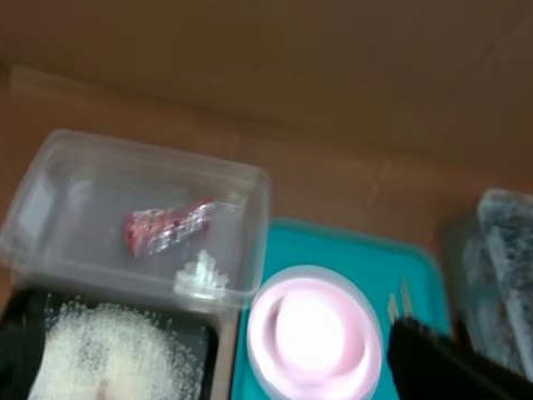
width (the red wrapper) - 2 inches
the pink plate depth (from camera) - 19 inches
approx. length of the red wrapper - 5 inches
